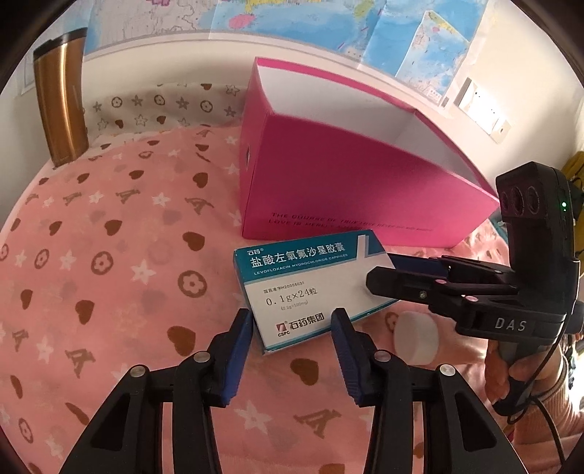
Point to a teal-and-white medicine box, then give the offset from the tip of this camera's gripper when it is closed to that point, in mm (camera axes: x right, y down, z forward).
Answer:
[310,288], offset (11, -15, 4)

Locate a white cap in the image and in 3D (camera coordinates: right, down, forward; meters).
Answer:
[416,339], at (0.084, 0.057, 0.130)

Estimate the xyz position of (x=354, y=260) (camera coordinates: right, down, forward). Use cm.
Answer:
(4.4, 0.3, 15.8)

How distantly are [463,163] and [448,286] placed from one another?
25.7 centimetres

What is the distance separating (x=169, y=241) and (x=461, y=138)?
0.625 meters

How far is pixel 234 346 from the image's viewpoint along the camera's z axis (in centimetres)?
8.5

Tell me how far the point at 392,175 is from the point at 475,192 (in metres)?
0.114

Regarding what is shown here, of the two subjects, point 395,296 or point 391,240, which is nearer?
point 395,296

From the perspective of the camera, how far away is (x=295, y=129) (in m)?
0.103

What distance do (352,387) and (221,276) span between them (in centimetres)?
11.4

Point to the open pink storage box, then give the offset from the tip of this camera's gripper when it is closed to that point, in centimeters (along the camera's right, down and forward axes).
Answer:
(347,182), offset (3.6, -8.4, 1.0)

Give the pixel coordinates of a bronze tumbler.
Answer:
(60, 98)

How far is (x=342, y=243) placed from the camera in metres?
0.163

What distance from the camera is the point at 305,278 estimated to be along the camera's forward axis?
13.7 cm

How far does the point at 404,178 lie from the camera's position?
14.1cm

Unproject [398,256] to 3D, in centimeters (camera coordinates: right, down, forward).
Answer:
(8.8, 0.0, 17.5)

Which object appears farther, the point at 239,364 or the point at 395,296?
the point at 395,296

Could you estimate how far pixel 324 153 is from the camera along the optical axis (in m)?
0.118

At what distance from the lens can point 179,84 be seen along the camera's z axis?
0.765ft

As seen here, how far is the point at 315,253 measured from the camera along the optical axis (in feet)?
0.490

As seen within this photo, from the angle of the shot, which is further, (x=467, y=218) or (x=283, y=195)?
(x=467, y=218)
